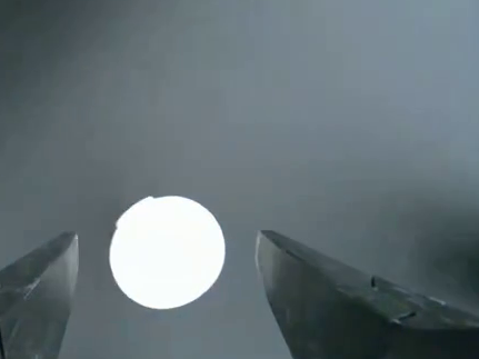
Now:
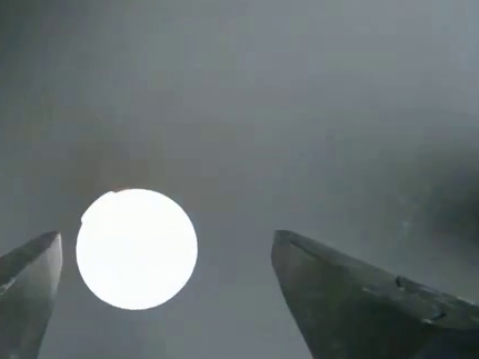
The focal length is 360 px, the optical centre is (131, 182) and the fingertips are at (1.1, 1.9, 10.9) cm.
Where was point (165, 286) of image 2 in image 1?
[190, 286]
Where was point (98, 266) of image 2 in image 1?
[131, 266]
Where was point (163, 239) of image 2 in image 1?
[195, 242]
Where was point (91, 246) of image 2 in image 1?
[127, 247]
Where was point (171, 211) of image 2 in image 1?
[204, 219]
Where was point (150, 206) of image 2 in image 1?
[185, 212]
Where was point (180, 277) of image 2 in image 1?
[206, 280]
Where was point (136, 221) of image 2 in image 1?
[173, 224]
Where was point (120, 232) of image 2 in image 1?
[159, 233]
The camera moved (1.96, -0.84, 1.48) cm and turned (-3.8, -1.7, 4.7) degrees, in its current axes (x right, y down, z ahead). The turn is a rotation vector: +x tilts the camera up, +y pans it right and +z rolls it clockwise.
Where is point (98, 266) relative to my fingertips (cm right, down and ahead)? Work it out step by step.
Same point in image 1: (131, 266)
Lens distortion: small
With the camera's turn undone = (131, 266) rotated by (3.8, 1.7, -4.7) degrees = (147, 241)
Parallax in x = 147 - 98 = 49 px
Pixels from centre = 147 - 131 = 16 px
Depth = (focal length * move right - pixels from centre * move ahead) / parallax = (360 * 1.96 - 16 * 1.48) / 49 = (705.6 - 23.68) / 49 = 681.92 / 49 = 13.9 cm
Right of the camera = (x - centre x) * depth / focal length = (98 - 131) * 13.9 / 360 = -1.3 cm
Down from the camera = (y - centre y) * depth / focal length = (266 - 182) * 13.9 / 360 = 3.2 cm
From the fingertips = (right, down, depth) - fingertips = (-1.3, 3.2, 13.9) - (1.1, 1.9, 10.9) = (-2.4, 1.3, 3.0) cm
Is that point where the fingertips would close? no
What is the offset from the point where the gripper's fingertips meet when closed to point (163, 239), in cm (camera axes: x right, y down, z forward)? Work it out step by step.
Same point in image 1: (195, 242)
Lens distortion: small
With the camera's turn undone = (195, 242) rotated by (3.8, 1.7, -4.7) degrees = (209, 212)
Parallax in x = 209 - 163 = 46 px
Pixels from centre = 209 - 131 = 78 px
Depth = (focal length * move right - pixels from centre * move ahead) / parallax = (360 * 1.96 - 78 * 1.48) / 46 = (705.6 - 115.44) / 46 = 590.16 / 46 = 12.8 cm
Right of the camera = (x - centre x) * depth / focal length = (163 - 131) * 12.8 / 360 = 1.1 cm
Down from the camera = (y - centre y) * depth / focal length = (239 - 182) * 12.8 / 360 = 2.0 cm
From the fingertips = (right, down, depth) - fingertips = (1.1, 2.0, 12.8) - (1.1, 1.9, 10.9) = (0.0, 0.1, 1.9) cm
Is that point where the fingertips would close? no
